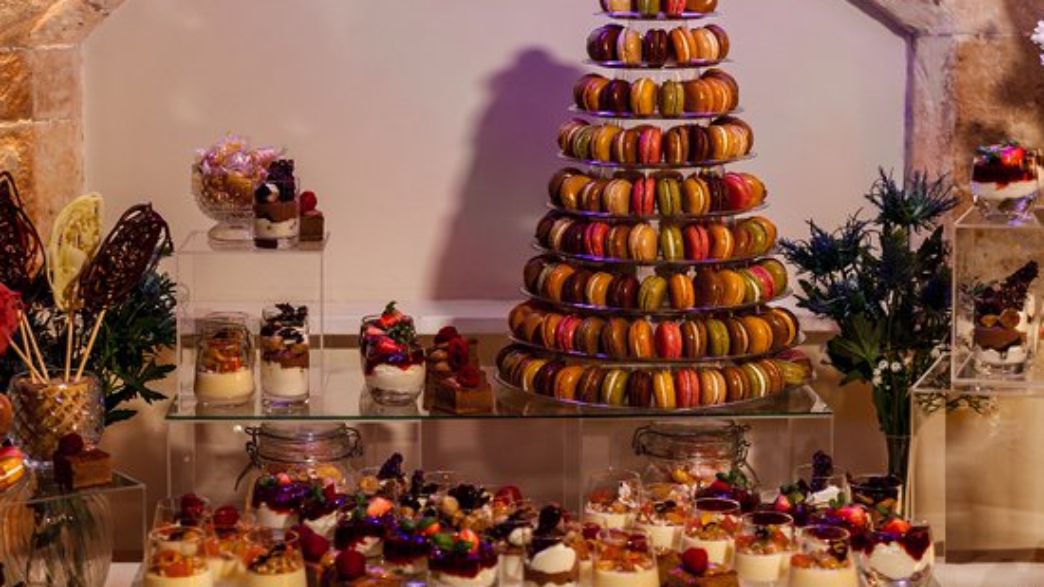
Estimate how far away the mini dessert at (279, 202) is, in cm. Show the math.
Endpoints: (276, 157), (276, 248)
True size ≈ 20.2 cm
Apparent size = 248 - 157 = 91 px
Focal length ≈ 1880 px
Depth = focal length * true size / apparent size = 1880 * 20.2 / 91 = 417.3 cm
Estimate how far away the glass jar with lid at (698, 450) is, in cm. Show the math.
Endpoints: (631, 449), (749, 448)
True size ≈ 26.8 cm
Apparent size = sqrt((749 - 631)^2 + (449 - 448)^2) = 118 px
Depth = focal length * true size / apparent size = 1880 * 26.8 / 118 = 427.0 cm
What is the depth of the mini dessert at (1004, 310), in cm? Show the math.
Endpoints: (1028, 260), (1016, 374)
True size ≈ 24.7 cm
Apparent size = sqrt((1028 - 1016)^2 + (374 - 260)^2) = 115 px
Depth = focal length * true size / apparent size = 1880 * 24.7 / 115 = 403.8 cm
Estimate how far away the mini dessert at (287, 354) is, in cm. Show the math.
Endpoints: (284, 302), (284, 405)
True size ≈ 21.9 cm
Apparent size = 405 - 302 = 103 px
Depth = focal length * true size / apparent size = 1880 * 21.9 / 103 = 399.7 cm
